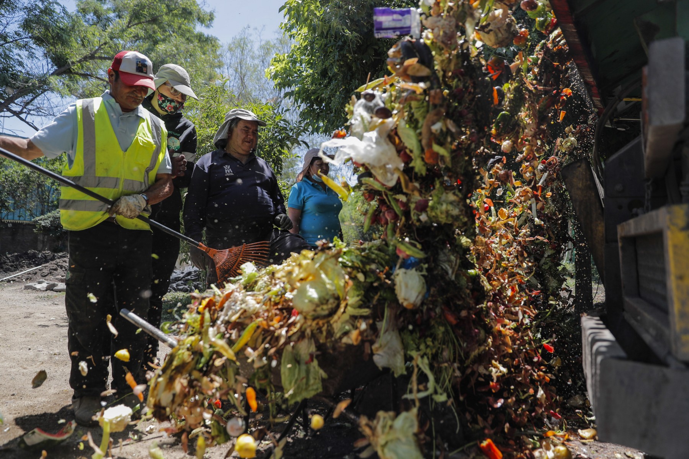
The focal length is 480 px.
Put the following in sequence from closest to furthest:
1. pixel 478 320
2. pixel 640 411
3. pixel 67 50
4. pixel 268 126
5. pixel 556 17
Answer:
pixel 640 411 → pixel 478 320 → pixel 556 17 → pixel 268 126 → pixel 67 50

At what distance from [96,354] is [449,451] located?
90.7 inches

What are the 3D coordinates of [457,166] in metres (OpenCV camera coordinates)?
(0.44, -0.24, 1.86)

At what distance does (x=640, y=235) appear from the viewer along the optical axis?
184 centimetres

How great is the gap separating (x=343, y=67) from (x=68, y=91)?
10639 millimetres

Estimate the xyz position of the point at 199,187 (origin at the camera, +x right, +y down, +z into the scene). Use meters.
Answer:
(-1.15, -0.33, 3.79)

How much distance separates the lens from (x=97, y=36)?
1439cm

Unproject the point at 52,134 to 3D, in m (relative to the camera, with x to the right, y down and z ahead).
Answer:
(-1.79, -0.58, 2.94)

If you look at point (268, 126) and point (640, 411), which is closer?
point (640, 411)

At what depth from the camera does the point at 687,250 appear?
1.17 metres

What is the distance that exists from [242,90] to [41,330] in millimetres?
17289

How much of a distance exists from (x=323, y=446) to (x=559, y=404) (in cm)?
149

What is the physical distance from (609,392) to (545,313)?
1.98 m

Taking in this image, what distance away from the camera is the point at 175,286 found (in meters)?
10.5

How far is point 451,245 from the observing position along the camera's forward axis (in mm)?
1985

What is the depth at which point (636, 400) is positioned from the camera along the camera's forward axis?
1223 mm

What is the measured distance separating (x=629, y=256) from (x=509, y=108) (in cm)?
84

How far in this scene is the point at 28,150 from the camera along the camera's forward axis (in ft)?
9.50

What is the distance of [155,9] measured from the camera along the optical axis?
628 inches

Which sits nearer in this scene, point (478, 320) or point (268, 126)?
point (478, 320)

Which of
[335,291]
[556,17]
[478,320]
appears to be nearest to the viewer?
[335,291]

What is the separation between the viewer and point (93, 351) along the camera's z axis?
120 inches

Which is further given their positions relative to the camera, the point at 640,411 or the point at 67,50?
the point at 67,50
